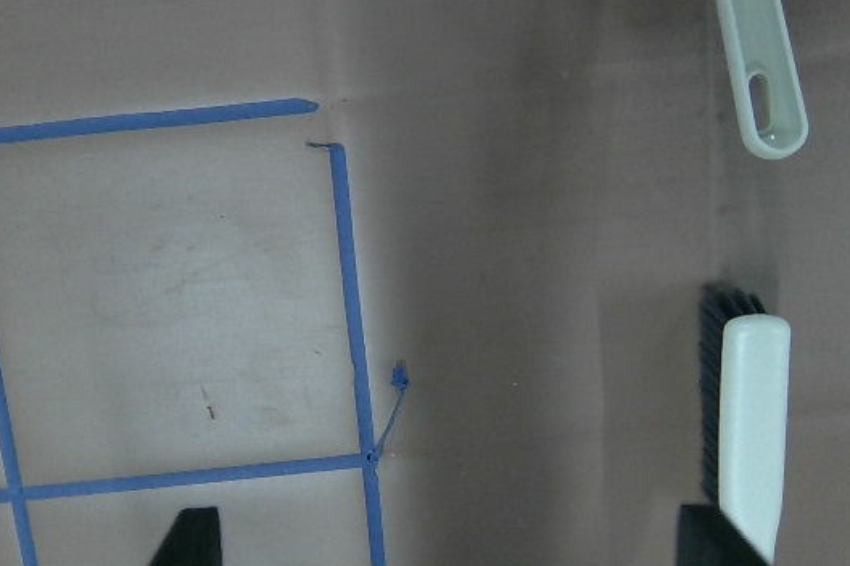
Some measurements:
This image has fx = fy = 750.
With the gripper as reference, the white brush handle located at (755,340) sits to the right.
